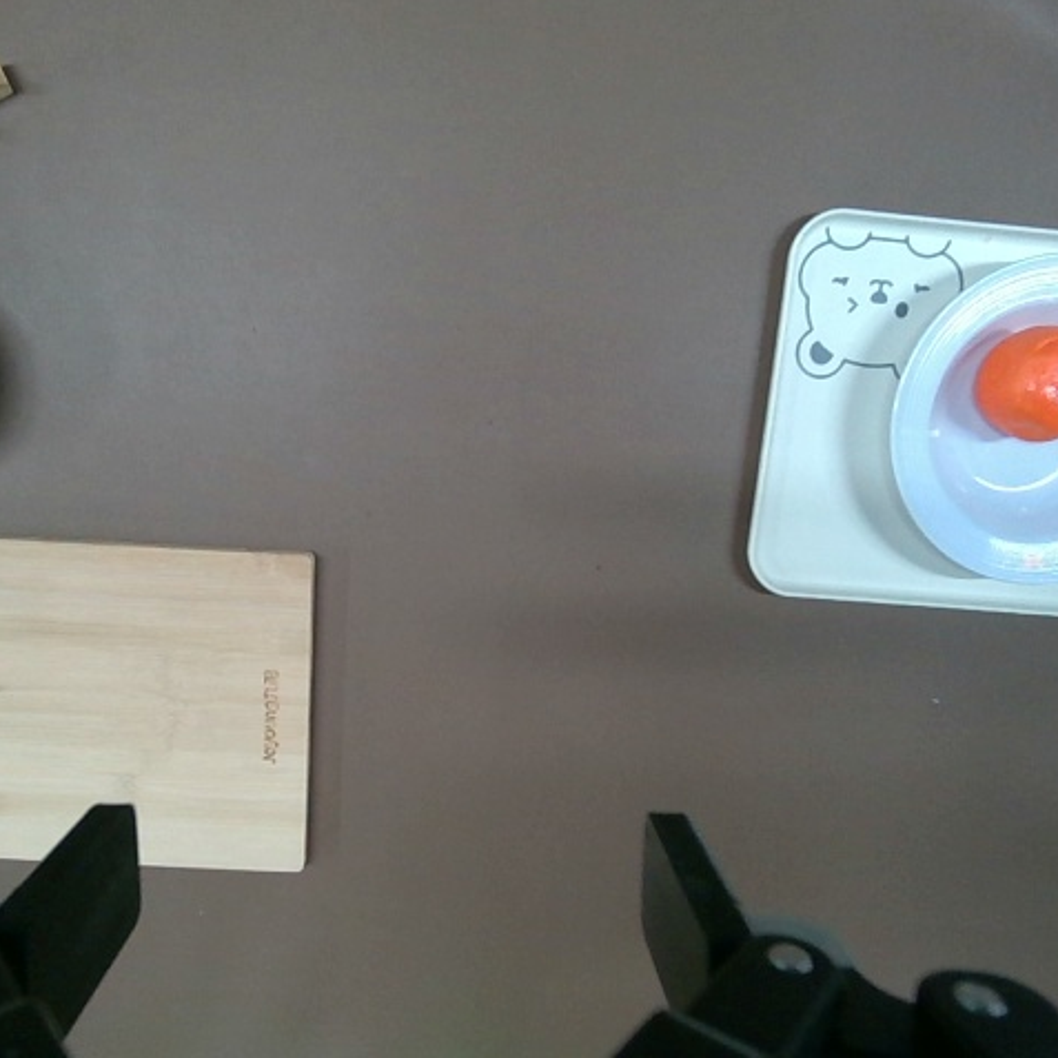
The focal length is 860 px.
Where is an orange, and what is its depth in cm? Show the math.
Position in the image: (1048, 380)
Edges: (1044, 327), (1044, 440)
Span in the image = 440 − 327 = 113 px
Physical span ≈ 7.3 cm
Depth = focal length × physical span / span in the image = 860 × 7.3 / 113 = 55.6 cm
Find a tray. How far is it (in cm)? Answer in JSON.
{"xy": [870, 276], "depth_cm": 58.7}
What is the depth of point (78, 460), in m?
0.59
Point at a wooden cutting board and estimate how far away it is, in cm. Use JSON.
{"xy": [136, 675], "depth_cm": 60.6}
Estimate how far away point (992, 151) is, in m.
0.58
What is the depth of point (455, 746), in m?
0.63
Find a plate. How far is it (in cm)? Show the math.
Position in the image: (1028, 513)
Edges: (1020, 262), (1020, 582)
Span in the image = 582 − 262 = 320 px
Physical span ≈ 22.4 cm
Depth = focal length × physical span / span in the image = 860 × 22.4 / 320 = 60.2 cm
